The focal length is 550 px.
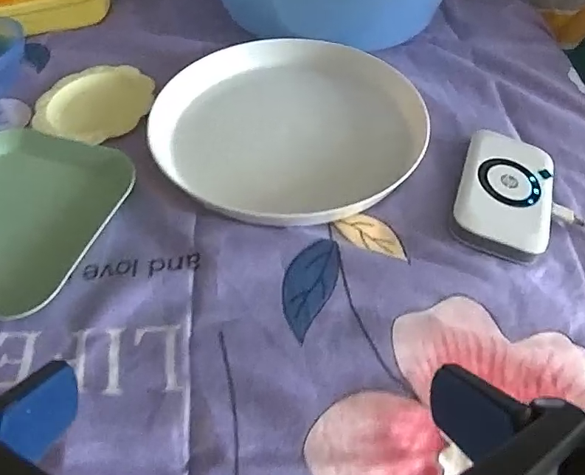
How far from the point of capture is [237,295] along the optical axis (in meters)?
0.292

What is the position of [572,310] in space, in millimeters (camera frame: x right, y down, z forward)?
(164, 42, 288)

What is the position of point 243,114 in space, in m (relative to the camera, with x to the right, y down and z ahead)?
(-0.034, -0.088, 0.386)

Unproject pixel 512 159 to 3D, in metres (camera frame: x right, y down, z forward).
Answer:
(0.146, -0.051, 0.341)

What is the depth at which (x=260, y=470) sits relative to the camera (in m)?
0.234

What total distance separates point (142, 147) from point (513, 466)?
0.339 metres

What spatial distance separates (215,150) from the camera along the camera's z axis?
36.3 centimetres

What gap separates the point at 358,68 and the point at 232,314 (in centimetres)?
22.6

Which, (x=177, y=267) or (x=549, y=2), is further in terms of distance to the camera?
(x=549, y=2)

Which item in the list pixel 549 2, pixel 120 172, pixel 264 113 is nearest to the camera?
pixel 120 172

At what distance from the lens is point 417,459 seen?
23.7 centimetres

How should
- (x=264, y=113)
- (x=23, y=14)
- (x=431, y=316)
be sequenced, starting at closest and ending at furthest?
1. (x=431, y=316)
2. (x=264, y=113)
3. (x=23, y=14)

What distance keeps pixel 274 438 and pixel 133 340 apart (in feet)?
0.297

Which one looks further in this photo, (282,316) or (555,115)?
(555,115)

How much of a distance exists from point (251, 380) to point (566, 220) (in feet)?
0.721

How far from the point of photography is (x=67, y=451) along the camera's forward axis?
0.763 ft

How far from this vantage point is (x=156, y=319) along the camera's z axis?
28.2 centimetres

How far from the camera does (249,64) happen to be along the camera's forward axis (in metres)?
0.417

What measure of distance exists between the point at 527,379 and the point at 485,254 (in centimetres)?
7.9

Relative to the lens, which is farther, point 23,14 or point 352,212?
point 23,14

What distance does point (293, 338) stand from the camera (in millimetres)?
277

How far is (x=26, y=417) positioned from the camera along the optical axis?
0.095 m

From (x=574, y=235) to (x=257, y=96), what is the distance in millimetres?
244
